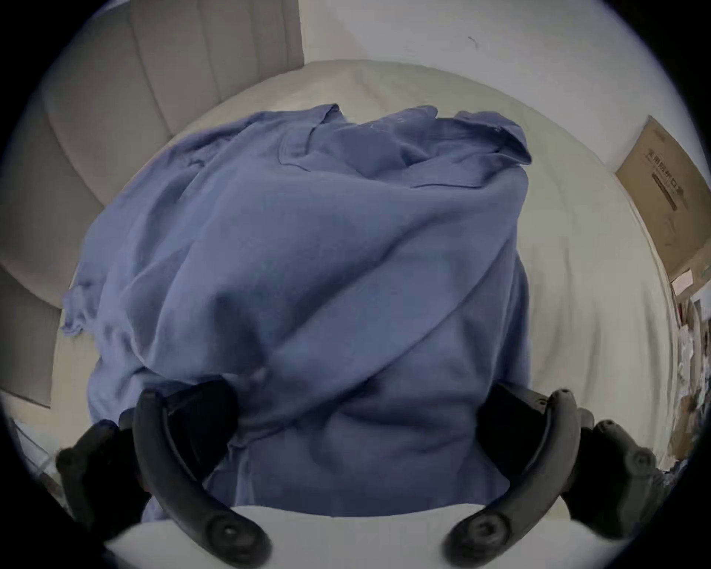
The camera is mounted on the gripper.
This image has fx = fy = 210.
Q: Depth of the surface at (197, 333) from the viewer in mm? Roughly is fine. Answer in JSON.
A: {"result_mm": 67}
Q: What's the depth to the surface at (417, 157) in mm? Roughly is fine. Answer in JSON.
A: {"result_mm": 100}
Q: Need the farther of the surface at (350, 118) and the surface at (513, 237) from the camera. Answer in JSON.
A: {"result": "surface at (350, 118)"}
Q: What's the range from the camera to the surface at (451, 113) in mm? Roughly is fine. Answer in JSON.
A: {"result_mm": 185}
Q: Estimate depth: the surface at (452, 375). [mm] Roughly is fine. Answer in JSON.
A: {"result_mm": 65}
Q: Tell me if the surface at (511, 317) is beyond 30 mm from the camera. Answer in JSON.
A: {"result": true}
